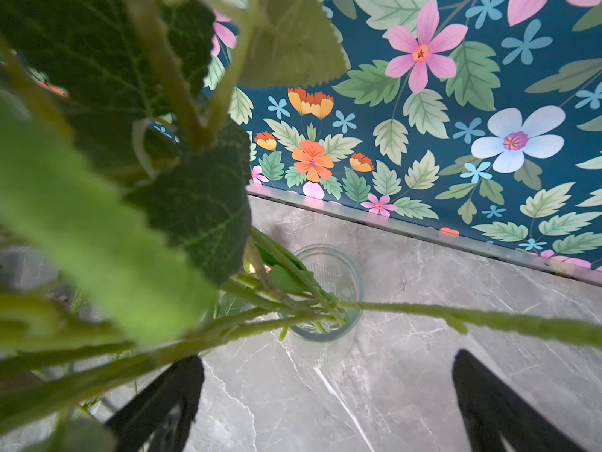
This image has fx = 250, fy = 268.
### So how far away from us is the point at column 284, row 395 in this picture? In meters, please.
~0.330 m.

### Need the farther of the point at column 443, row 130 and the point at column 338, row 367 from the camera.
The point at column 338, row 367.

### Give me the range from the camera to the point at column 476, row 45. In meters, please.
~0.216 m.

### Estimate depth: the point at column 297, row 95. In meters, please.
~0.323 m.

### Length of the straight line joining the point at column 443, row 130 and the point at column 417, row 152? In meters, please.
~0.042 m.

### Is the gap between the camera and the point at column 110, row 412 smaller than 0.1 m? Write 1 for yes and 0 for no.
0

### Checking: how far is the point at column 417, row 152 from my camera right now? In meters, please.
~0.326 m.

